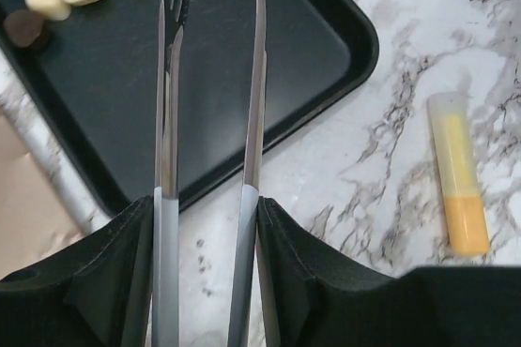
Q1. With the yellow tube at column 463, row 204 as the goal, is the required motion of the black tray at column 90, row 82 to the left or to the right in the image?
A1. Right.

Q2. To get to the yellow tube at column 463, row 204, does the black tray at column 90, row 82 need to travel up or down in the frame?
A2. Down.

